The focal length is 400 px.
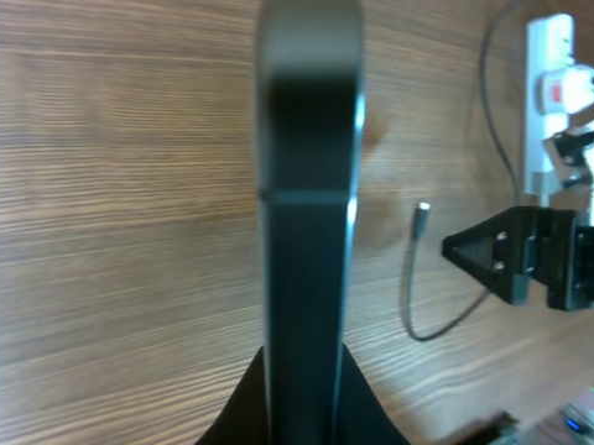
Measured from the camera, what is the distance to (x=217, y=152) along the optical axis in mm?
294

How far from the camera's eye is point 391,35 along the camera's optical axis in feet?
1.168

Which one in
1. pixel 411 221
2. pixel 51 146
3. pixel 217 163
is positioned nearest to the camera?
pixel 51 146

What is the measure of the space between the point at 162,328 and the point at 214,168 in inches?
4.87

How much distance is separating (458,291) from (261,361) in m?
0.447

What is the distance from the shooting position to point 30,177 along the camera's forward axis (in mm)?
238

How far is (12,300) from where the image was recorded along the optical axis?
24.5 centimetres

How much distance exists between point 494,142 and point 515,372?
35.4 cm

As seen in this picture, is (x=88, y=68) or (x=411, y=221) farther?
(x=411, y=221)

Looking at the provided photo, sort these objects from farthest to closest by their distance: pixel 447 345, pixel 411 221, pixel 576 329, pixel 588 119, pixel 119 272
pixel 576 329
pixel 588 119
pixel 447 345
pixel 411 221
pixel 119 272

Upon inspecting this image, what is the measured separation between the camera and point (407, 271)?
1.385 feet

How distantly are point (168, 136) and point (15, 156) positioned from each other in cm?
8.9

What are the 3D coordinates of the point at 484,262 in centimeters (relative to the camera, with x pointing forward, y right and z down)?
(29.5, 13.9, 3.0)

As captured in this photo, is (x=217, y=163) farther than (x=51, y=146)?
Yes

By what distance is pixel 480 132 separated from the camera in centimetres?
44.2

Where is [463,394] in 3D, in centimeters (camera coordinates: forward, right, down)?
(52.5, 22.1, 22.9)

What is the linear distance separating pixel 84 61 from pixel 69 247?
116 millimetres

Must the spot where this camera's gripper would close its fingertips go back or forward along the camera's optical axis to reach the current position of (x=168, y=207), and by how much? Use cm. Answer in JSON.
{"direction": "forward", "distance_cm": 18.8}

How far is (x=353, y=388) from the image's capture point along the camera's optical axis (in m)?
0.069

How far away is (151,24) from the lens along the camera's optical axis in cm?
25.7

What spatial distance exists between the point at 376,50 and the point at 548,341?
1.800 ft

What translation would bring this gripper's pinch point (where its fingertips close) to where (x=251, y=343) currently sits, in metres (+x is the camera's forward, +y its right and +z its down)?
(0.244, -0.038, 0.068)

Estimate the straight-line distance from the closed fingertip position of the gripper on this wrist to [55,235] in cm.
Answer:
21.8

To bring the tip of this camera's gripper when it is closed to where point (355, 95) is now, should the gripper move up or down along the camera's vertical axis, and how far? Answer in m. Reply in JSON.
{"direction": "up", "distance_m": 0.047}

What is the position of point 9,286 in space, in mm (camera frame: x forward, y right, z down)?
(243, -174, 39)

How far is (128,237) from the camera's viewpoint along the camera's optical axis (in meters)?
0.273

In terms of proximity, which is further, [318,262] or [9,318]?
[9,318]
